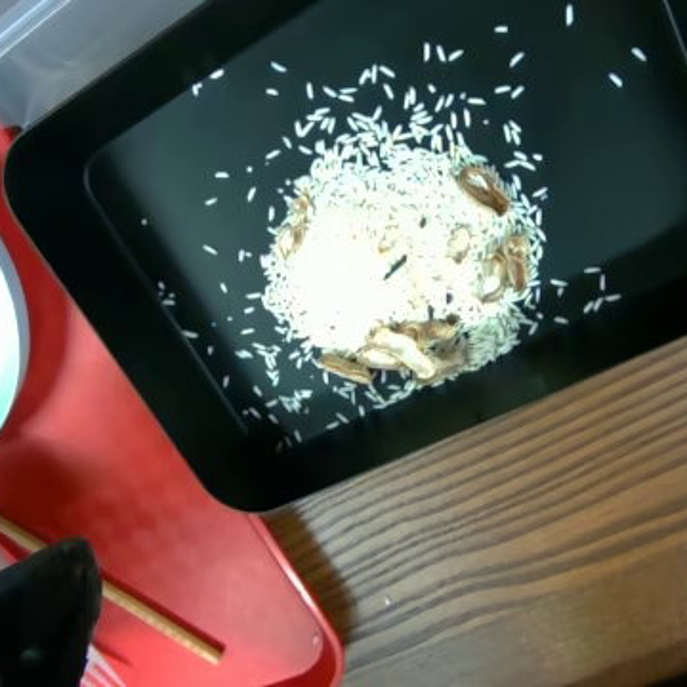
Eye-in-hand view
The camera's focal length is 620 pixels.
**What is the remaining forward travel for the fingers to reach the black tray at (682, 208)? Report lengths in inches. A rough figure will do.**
Approx. 7in.

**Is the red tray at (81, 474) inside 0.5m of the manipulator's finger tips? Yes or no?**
Yes.

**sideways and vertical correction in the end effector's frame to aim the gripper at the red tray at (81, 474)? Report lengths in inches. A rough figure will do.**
7in to the left and 5in down.

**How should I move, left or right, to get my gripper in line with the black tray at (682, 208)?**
Right.

